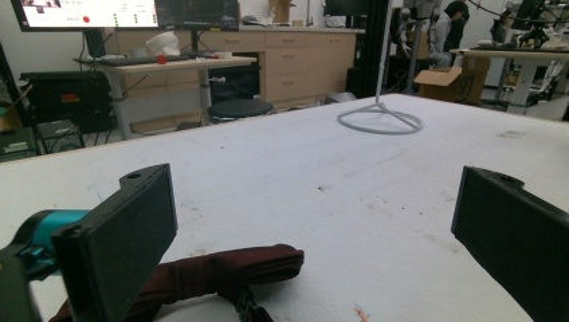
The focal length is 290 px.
Estimate the distance between the camera and the cloth seen at (222, 273). Report lengths in centimetres. No need to be exact.
Answer:
15 centimeters
Estimate the distance between the camera and pixel (511, 117). Report lengths in centimetres. No need to be exact.
Answer:
53 centimeters
Estimate the distance between the camera and pixel (448, 136). Report lengths in centimetres. No need to be exact.
Answer:
43 centimeters
Estimate the distance between the camera and pixel (365, 307). Report lengths in centimetres. No need to be exact.
Answer:
16 centimeters
